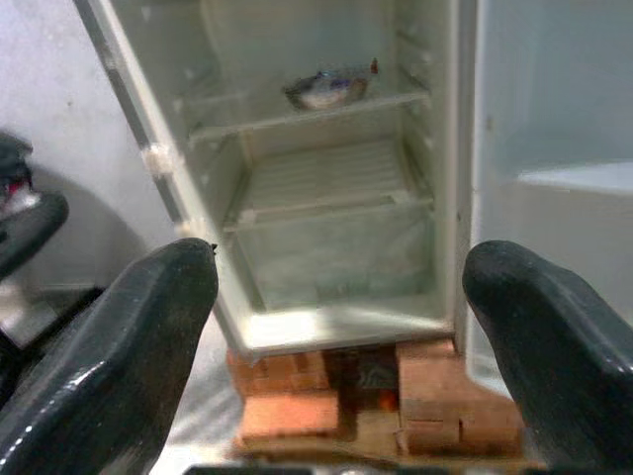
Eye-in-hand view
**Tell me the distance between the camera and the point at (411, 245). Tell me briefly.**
Somewhere near 29.1 inches.

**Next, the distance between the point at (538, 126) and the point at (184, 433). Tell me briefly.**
Estimated: 36.9 inches.

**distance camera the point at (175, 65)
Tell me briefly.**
Looks like 23.9 inches.

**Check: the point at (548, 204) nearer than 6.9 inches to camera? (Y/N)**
N

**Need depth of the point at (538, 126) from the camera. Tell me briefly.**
Somewhere near 15.0 inches.

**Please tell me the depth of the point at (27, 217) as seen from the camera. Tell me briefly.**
Looks like 36.2 inches.

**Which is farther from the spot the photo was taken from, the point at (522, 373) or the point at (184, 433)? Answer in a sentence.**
It's the point at (184, 433).

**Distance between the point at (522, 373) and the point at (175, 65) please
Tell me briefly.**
roughly 25.8 inches

